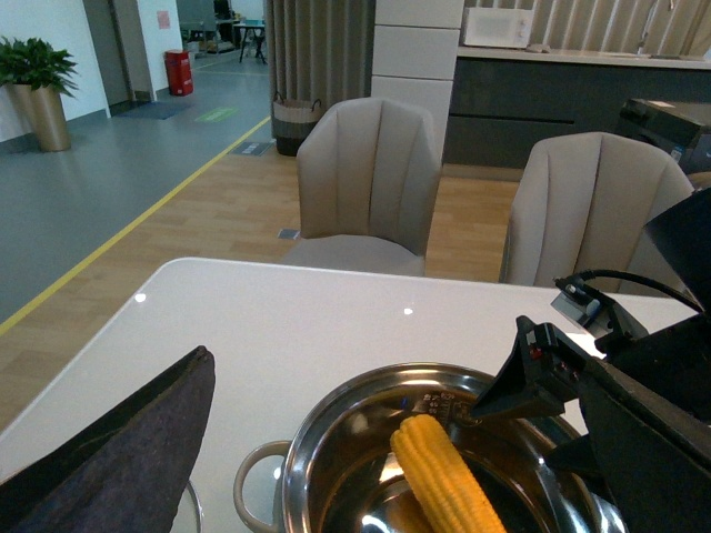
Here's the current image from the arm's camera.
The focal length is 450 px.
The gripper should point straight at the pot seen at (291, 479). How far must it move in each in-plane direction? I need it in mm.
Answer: left by 54, down by 223
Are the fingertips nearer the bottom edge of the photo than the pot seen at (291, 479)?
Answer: no
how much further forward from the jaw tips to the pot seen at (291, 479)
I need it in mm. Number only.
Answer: 127
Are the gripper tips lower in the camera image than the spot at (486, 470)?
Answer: no
